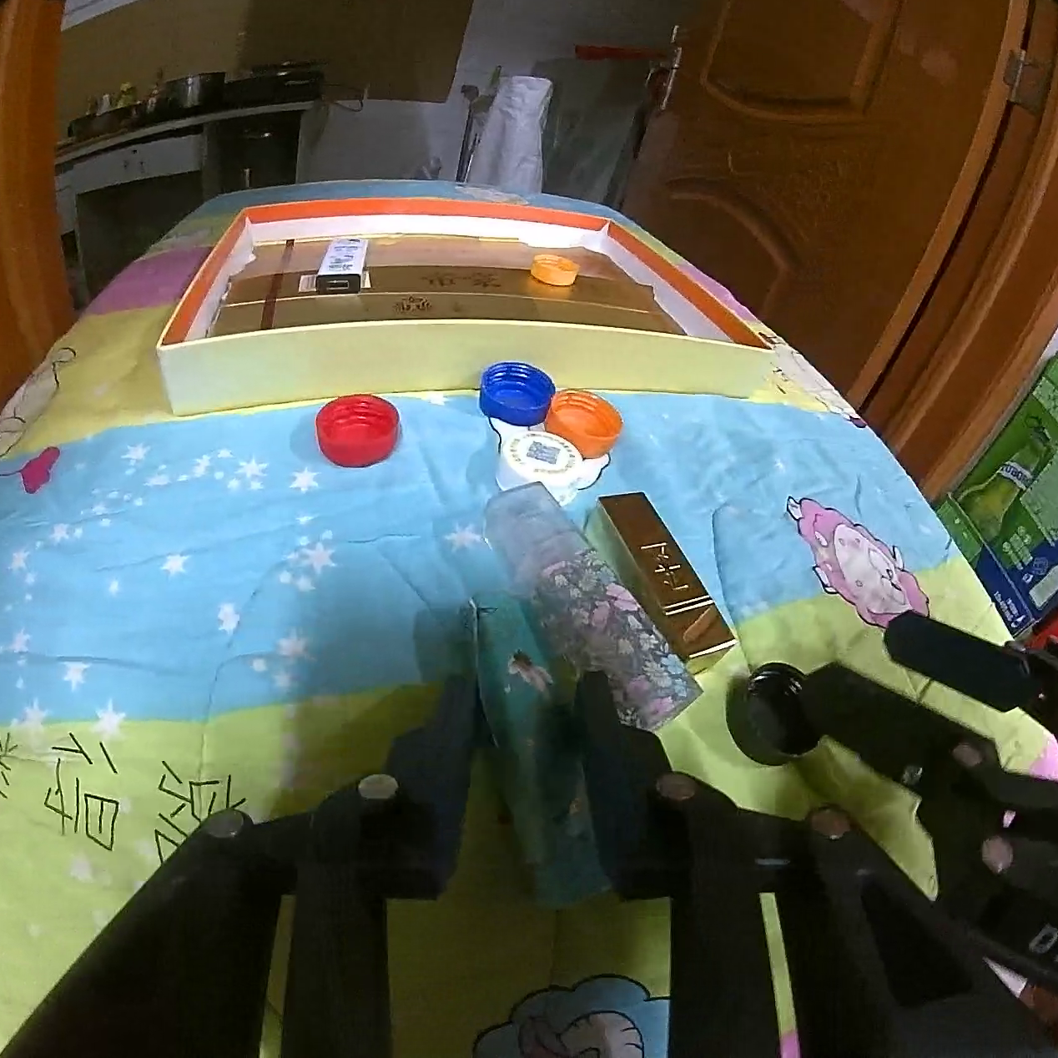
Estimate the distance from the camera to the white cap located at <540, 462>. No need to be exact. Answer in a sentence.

The distance between the lens and the white cap located at <540, 462> is 17 cm.

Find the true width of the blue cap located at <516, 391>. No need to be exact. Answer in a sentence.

The width of the blue cap located at <516, 391> is 3 cm.

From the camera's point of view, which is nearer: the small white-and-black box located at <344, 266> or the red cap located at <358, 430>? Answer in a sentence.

Checking the small white-and-black box located at <344, 266> against the red cap located at <358, 430>, the one with less depth is the red cap.

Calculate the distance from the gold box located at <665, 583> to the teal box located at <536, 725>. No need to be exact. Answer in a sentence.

Measured in 3D, the distance from the gold box located at <665, 583> to the teal box located at <536, 725> is 6 cm.

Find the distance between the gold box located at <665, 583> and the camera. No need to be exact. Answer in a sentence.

From where the picture was taken, the gold box located at <665, 583> is about 14 cm away.

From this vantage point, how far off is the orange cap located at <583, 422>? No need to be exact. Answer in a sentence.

Looking through the camera, the orange cap located at <583, 422> is about 20 cm away.

